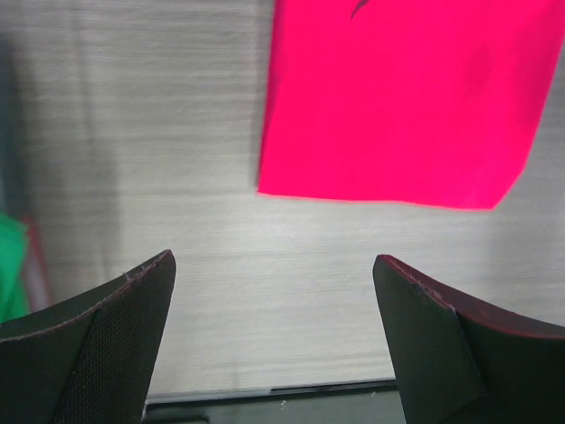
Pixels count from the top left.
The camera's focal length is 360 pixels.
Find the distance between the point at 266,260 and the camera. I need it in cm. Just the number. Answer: 35.0
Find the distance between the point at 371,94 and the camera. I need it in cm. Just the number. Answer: 30.0
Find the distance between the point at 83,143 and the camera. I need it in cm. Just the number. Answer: 29.8
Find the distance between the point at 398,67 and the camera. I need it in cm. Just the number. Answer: 29.6
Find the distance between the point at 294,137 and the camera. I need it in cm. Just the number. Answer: 30.8
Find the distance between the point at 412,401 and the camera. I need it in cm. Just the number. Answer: 10.7
